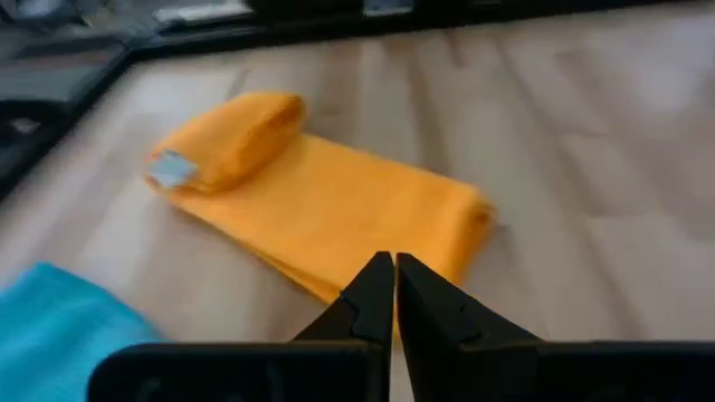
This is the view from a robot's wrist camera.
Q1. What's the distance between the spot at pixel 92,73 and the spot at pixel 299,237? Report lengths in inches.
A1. approximately 14.3in

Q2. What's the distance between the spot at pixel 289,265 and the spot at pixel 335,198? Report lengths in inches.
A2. approximately 2.1in

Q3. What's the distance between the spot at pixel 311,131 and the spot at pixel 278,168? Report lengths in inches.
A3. approximately 2.4in

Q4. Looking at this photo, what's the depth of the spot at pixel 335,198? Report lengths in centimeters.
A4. approximately 23.0cm

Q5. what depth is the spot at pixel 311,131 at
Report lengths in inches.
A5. approximately 11.9in

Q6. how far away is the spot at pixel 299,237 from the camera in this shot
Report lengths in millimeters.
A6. approximately 213mm

